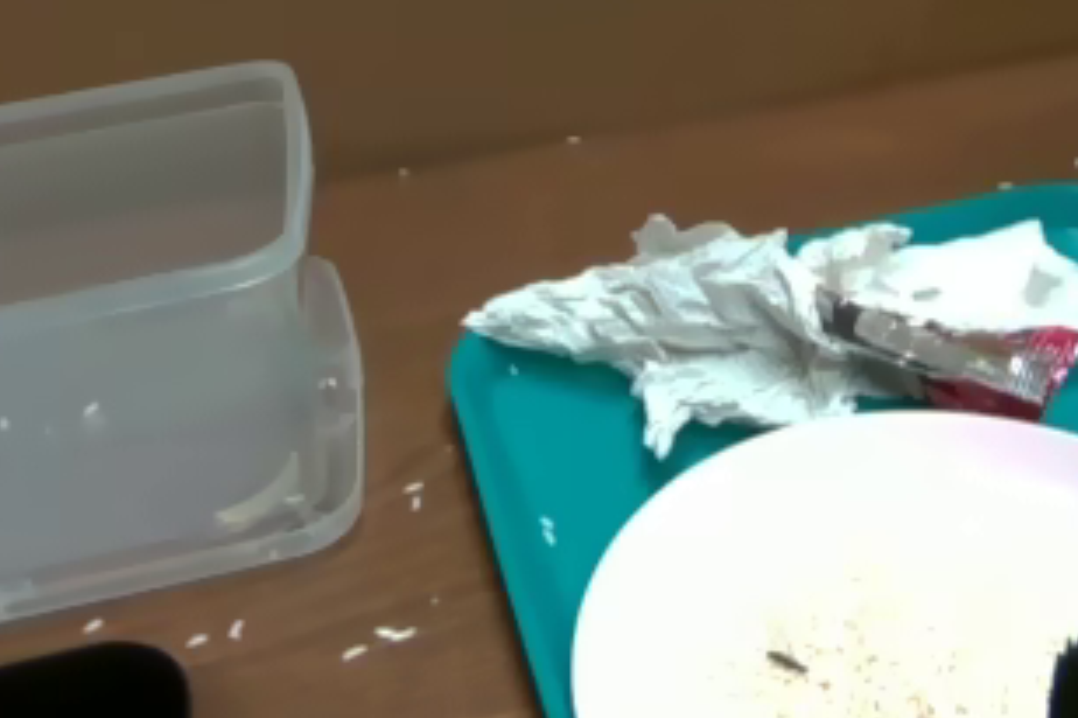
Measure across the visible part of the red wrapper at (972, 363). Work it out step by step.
True span ≈ 6.4 cm
Edge pixels: (853, 348), (1064, 376)
Span in the image = √((1064 - 853)² + (376 - 348)²) = 213 px
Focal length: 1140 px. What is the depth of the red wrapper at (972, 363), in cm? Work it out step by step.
Depth = focal length · true span / span in the image = 1140 · 6.4 / 213 = 34.3 cm
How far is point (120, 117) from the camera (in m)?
0.441
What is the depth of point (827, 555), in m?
0.315
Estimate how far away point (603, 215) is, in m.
0.541
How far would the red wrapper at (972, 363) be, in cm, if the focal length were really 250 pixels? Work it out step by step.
Depth = focal length · true span / span in the image = 250 · 6.4 / 213 = 7.5 cm
